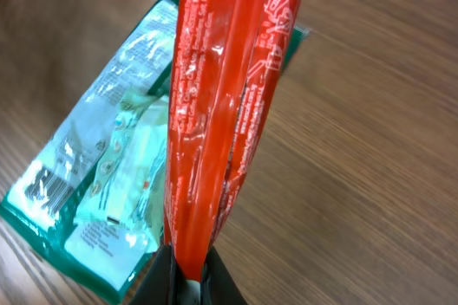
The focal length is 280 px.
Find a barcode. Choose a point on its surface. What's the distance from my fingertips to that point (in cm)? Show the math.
Where the fingertips would meet: pixel (188, 258), depth ~ 9.5 cm
Barcode: pixel (49, 190), depth ~ 24.2 cm
Ahead = object depth - fingertip depth = 24.2 - 9.5 = 14.7 cm
Right of the fingertips ~ -12.0 cm
Down from the fingertips ~ -0.5 cm
Total distance = sqrt(ahead**2 + right**2 + down**2) = sqrt(14.7**2 + (-12.0)**2 + (-0.5)**2) = 19.0 cm
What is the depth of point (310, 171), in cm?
23.4
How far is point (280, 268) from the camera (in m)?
0.22
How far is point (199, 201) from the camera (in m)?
0.08
